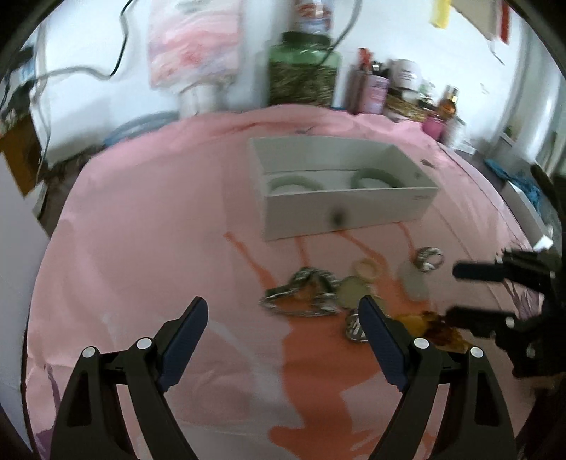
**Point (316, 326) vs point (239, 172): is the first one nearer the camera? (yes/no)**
Yes

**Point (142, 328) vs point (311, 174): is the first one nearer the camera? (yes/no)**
Yes

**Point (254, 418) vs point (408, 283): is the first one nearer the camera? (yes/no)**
Yes

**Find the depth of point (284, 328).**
Approx. 13.2 cm

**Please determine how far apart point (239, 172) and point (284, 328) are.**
Approx. 16.9 cm

